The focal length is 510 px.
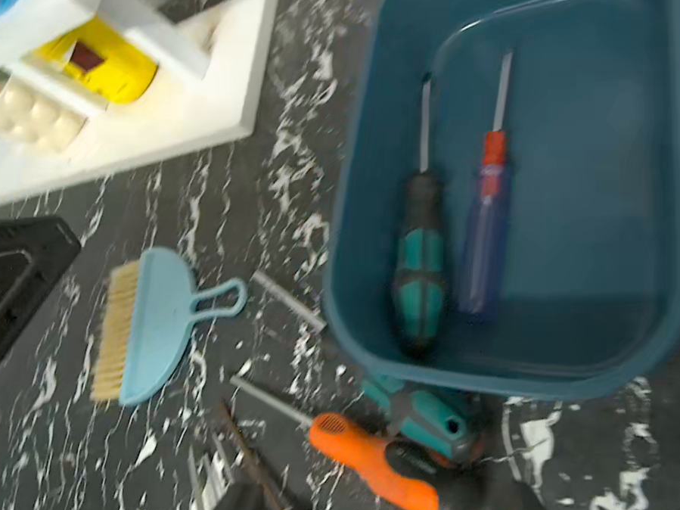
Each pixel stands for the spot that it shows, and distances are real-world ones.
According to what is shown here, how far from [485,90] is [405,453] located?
210 millimetres

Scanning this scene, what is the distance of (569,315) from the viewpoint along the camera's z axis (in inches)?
9.88

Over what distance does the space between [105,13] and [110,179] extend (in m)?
0.187

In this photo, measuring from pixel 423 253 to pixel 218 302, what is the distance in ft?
0.639

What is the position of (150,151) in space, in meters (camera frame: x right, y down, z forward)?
(-0.186, -0.097, 0.514)

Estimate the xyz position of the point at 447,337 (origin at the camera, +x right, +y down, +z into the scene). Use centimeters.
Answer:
(6.0, 4.1, 28.0)

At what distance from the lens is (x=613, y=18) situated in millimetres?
282

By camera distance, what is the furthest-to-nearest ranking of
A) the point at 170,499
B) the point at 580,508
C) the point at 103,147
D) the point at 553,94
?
the point at 103,147
the point at 170,499
the point at 553,94
the point at 580,508

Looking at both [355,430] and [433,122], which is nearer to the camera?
[355,430]

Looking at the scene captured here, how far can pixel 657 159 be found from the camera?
24.7 centimetres

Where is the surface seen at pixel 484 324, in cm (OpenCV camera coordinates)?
(7.9, 3.5, 27.3)

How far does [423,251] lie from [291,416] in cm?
13.0

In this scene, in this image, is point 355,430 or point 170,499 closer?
point 355,430

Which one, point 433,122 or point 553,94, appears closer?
point 553,94

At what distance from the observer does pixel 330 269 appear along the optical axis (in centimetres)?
26.7

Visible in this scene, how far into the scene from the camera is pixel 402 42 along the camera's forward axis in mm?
321

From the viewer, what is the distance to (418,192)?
0.976 ft

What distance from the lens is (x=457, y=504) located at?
0.778ft

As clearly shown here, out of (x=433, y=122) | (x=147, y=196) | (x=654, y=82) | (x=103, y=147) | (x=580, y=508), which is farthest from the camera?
(x=103, y=147)

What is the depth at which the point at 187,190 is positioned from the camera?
482 millimetres

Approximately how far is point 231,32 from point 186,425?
33.8 centimetres

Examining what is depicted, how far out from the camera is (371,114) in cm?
29.7

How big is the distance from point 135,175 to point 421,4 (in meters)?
0.352
